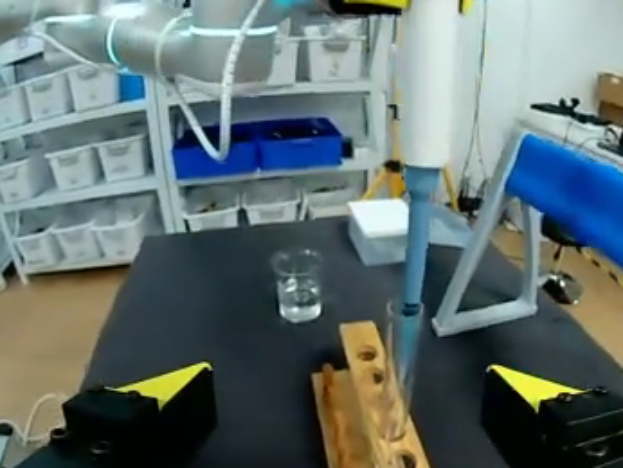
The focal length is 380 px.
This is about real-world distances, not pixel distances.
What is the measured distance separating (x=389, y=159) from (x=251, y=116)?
93.5 centimetres

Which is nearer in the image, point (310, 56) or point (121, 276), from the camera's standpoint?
point (310, 56)

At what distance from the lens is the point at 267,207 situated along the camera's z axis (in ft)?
6.686

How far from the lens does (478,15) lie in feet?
6.923

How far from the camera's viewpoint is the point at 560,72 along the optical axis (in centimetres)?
235.2

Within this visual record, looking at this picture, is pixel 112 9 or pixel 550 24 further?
pixel 550 24

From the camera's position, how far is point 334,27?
5.039 feet

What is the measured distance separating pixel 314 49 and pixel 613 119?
8.494 feet

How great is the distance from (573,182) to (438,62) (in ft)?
0.761

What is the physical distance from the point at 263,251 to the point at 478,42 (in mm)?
2358

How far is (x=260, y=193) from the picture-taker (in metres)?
2.204

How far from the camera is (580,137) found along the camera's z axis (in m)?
1.681

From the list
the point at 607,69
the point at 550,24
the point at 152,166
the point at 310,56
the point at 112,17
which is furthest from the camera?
the point at 607,69

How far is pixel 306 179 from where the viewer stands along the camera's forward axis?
237.1 cm

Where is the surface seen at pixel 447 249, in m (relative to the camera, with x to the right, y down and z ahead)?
(0.247, 0.028, 0.663)

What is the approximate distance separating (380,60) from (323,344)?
6.593ft

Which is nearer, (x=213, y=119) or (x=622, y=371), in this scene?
(x=622, y=371)

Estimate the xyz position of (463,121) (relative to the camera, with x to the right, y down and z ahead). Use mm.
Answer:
(1057, -802, 2446)

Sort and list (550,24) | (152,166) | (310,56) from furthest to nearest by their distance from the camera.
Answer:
1. (550,24)
2. (152,166)
3. (310,56)

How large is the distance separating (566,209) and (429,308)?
0.274 m

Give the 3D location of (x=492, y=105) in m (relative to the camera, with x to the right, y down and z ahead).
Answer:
(1.295, -0.949, 2.428)

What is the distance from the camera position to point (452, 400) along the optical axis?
0.367 metres

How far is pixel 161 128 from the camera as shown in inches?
68.44
